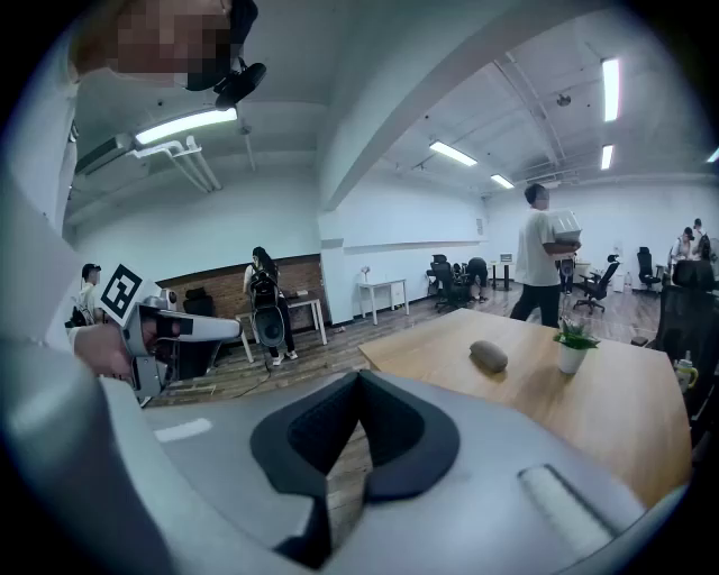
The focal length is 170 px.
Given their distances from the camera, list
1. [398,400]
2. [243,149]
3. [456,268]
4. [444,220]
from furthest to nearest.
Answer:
[444,220] > [456,268] > [243,149] > [398,400]

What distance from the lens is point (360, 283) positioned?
3180mm

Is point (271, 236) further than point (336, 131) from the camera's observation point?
Yes

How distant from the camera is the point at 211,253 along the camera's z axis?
216.9 centimetres

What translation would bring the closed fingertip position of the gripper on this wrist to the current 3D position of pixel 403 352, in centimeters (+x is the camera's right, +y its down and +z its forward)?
(19.2, 22.0, 56.5)

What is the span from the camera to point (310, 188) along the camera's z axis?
105.76 inches

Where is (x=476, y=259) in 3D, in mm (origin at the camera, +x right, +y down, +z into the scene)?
(2367, -547, 3001)

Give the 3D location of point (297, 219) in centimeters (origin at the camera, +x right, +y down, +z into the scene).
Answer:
(-106.0, -114.6, 266.4)

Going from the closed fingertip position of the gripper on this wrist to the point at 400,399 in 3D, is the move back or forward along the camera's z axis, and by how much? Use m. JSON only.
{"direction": "back", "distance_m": 0.030}

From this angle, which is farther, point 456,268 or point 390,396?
point 456,268

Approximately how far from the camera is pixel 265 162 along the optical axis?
2.284m

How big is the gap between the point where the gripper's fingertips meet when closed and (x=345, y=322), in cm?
307.0

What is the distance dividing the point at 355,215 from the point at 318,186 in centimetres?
84.6

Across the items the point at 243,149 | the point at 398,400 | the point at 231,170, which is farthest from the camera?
the point at 231,170

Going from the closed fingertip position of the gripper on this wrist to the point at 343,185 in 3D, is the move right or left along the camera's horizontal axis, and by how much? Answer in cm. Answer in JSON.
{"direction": "left", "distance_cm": 19.0}

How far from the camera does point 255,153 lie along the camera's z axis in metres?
2.024

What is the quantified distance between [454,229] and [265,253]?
452.2 cm

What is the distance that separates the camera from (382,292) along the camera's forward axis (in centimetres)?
353.5

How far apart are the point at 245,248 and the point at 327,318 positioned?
6.144 feet

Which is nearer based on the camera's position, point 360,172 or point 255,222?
point 360,172

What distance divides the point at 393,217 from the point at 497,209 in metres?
4.048

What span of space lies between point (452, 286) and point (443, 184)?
3.027 meters

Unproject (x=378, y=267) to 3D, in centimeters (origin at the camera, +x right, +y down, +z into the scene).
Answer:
(37.5, -39.2, 342.2)

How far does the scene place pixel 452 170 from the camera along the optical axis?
3.375 meters

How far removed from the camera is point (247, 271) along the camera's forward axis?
1876 mm

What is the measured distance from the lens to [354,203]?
9.918ft

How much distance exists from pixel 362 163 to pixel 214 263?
8.553 feet
